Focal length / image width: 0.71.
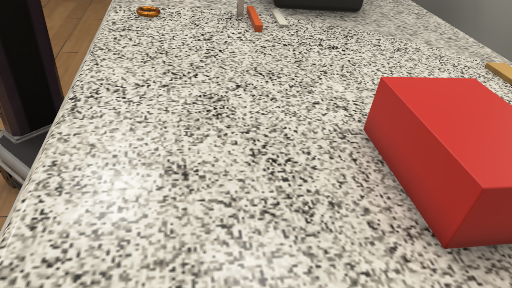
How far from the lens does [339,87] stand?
2.165 ft

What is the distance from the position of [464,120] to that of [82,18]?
3.622 metres

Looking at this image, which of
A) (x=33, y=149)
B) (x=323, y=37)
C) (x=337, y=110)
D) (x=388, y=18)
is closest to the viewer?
(x=337, y=110)

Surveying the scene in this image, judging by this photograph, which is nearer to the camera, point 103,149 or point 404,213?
point 404,213

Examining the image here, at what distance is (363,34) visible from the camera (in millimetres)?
904

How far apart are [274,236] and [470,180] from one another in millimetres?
196

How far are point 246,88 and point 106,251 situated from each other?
0.363 metres

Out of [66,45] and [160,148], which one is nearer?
[160,148]

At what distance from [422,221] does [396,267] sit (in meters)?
0.081

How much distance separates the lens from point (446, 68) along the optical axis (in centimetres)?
78.3

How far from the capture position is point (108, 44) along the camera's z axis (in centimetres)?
70.6

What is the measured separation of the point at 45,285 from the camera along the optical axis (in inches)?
12.17

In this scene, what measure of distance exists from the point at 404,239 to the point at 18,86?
1.531 m

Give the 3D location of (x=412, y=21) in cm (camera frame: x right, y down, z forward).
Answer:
(44.4, -34.8, 103.6)

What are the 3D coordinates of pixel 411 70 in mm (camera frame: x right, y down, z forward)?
(322, -152, 755)

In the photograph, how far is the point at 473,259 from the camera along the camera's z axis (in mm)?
378

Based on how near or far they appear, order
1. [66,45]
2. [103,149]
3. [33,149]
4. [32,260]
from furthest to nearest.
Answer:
[66,45] > [33,149] > [103,149] > [32,260]

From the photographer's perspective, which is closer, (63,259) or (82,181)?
(63,259)

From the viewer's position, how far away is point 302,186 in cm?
44.0

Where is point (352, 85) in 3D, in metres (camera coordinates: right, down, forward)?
(0.178, -0.108, 0.672)

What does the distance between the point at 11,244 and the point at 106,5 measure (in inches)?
152.98

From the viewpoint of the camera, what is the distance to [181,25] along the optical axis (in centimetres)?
82.6

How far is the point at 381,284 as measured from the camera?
13.51 inches
